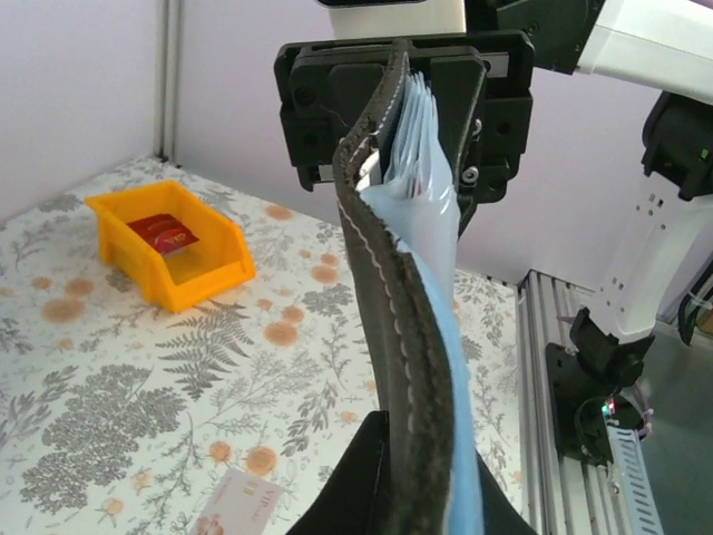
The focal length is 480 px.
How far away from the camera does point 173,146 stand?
0.94 m

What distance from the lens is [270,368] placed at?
0.57 meters

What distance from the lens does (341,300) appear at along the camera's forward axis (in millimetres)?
695

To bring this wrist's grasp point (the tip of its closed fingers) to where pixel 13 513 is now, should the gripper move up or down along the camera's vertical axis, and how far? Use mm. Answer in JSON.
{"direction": "down", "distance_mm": 154}

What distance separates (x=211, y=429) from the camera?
1.595 feet

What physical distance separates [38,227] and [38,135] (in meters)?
0.12

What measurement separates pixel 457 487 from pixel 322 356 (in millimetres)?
544

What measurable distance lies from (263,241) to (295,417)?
325 mm

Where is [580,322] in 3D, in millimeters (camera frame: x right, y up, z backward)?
(277, -68, -570)

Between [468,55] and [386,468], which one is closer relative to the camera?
[386,468]

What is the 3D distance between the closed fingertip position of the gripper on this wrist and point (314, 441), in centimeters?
43.5

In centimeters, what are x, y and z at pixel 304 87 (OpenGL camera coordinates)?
(-1.9, 6.8, -18.3)

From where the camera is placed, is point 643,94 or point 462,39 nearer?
point 462,39

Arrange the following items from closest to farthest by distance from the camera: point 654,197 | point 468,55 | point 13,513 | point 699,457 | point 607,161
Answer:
point 468,55, point 13,513, point 654,197, point 699,457, point 607,161

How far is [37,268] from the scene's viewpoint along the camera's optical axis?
1.989 feet

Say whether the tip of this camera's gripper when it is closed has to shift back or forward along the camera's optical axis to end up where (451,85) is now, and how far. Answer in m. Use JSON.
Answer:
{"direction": "forward", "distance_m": 0.066}

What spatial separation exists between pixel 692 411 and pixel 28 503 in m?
0.81

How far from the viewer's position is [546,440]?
0.57m

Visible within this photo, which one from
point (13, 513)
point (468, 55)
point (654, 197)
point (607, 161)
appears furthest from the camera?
point (607, 161)

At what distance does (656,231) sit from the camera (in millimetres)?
446

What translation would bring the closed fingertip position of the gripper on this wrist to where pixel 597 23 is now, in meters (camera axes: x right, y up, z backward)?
(0.128, 0.175, -0.169)

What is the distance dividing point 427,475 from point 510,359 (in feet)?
2.16

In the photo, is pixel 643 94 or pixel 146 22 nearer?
pixel 643 94

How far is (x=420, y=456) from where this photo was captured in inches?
2.52

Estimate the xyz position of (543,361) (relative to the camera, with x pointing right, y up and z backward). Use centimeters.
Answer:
(27.6, -13.9, -68.9)

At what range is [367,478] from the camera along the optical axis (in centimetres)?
6.9

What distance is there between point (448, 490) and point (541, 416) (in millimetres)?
605
